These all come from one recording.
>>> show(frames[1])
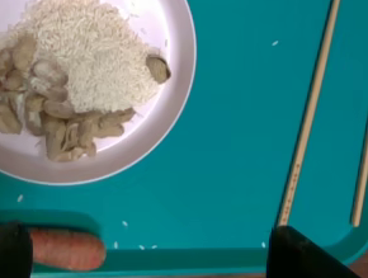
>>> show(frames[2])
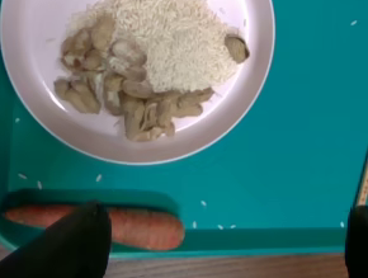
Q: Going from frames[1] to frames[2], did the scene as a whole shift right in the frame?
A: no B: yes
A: B
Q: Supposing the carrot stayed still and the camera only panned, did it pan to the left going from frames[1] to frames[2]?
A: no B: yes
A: B
